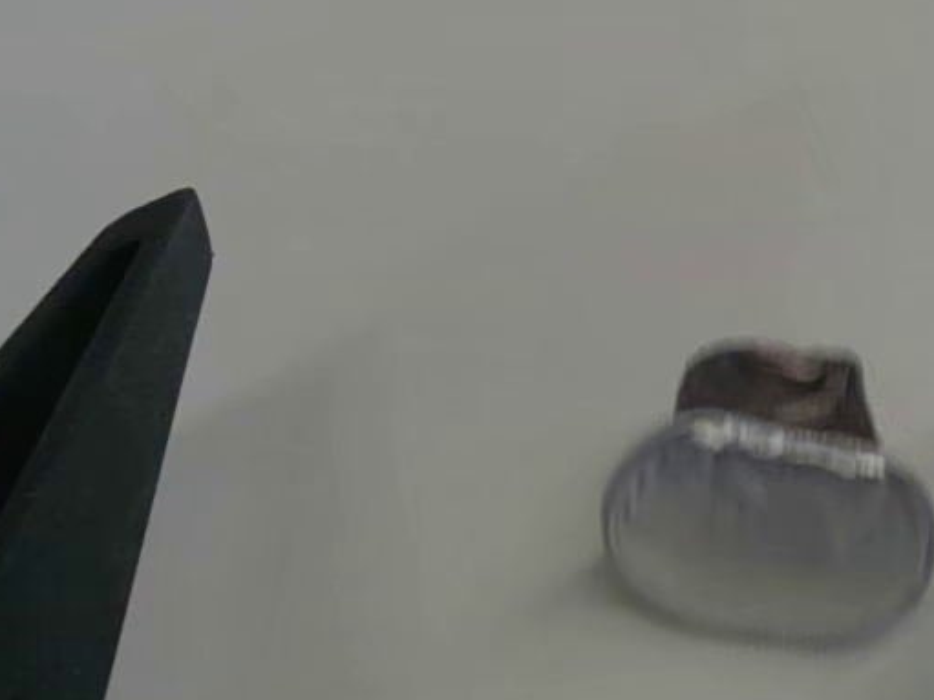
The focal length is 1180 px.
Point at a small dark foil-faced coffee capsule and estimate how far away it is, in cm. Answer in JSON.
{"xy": [770, 523], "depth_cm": 12.6}
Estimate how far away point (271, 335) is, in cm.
16.1
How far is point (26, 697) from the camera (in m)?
0.07
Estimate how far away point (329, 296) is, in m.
0.16
